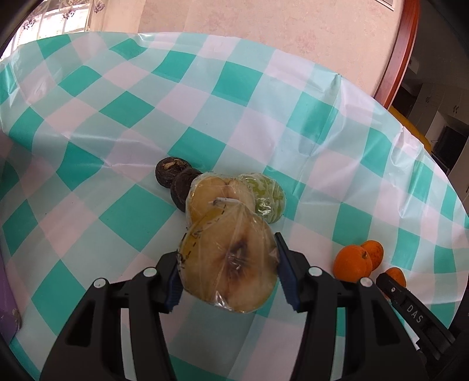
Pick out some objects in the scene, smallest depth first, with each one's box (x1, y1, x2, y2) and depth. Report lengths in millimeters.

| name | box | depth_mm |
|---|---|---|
| orange fruit | [333, 245, 373, 283] | 137 |
| orange fruit | [361, 240, 384, 271] | 152 |
| dark brown dried fruit | [170, 168, 201, 212] | 160 |
| green wrapped fruit | [238, 173, 286, 223] | 173 |
| dark brown dried fruit | [155, 157, 191, 188] | 177 |

